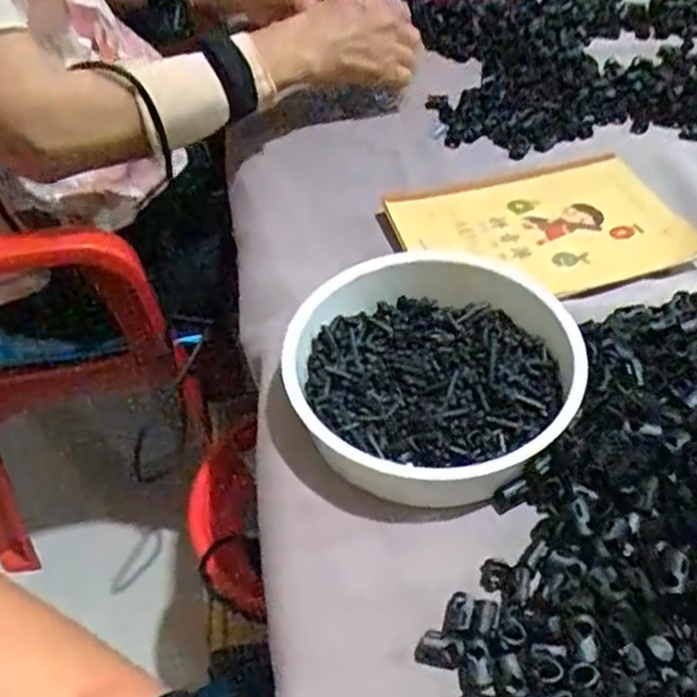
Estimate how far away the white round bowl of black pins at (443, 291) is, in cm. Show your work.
Edges: (280, 377), (587, 377)
True size: about 17.5 cm
Apparent size = 587 - 280 = 307 px
Focal length: about 730 px
Depth = focal length * true size / apparent size = 730 * 17.5 / 307 = 41.6 cm
